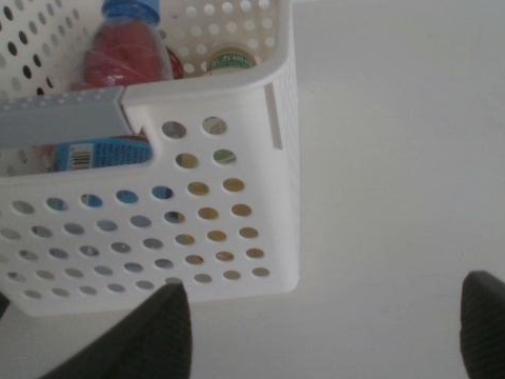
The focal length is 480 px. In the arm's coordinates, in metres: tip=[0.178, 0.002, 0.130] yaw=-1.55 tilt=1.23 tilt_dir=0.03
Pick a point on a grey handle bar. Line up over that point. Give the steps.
Grey handle bar: pixel (45, 116)
Going straight down, the gripper lands: below the picture
Error right in the picture ≈ -0.100 m
Error up in the picture ≈ 0.081 m
Picture right, in the arm's axes = (cos(yaw), sin(yaw)) = (cos(-1.55), sin(-1.55)) = (0.021, -1.000)
Picture up, in the arm's axes = (-sin(yaw), cos(yaw)) = (1.000, 0.021)
Move = error right × picture right + error up × picture up = -0.100 × (0.021, -1.000) + 0.081 × (1.000, 0.021) = (0.079, 0.102) m
Goal = tip + move = (0.178, 0.002) + (0.079, 0.102) = (0.257, 0.104) m
Distance to move = √(0.079² + 0.102²) = 0.129 m
Lined up before moving (within 0.02 m)? 0.129 ≥ 0.02, so no
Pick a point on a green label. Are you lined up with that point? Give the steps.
Green label: pixel (229, 60)
Going straight down, the gripper lands: below the picture
Error right in the picture ≈ -0.068 m
Error up in the picture ≈ 0.270 m
Picture right, in the arm's axes = (cos(yaw), sin(yaw)) = (cos(-1.55), sin(-1.55)) = (0.021, -1.000)
Picture up, in the arm's axes = (-sin(yaw), cos(yaw)) = (1.000, 0.021)
Move = error right × picture right + error up × picture up = -0.068 × (0.021, -1.000) + 0.270 × (1.000, 0.021) = (0.269, 0.074) m
Goal = tip + move = (0.178, 0.002) + (0.269, 0.074) = (0.447, 0.076) m
Distance to move = √(0.269² + 0.074²) = 0.279 m
Lined up (within 0.02 m)? 0.279 ≥ 0.02, so no
